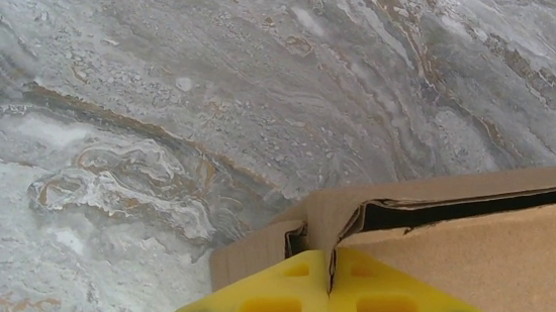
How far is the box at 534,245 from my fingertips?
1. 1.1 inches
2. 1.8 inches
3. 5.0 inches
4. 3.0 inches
4.
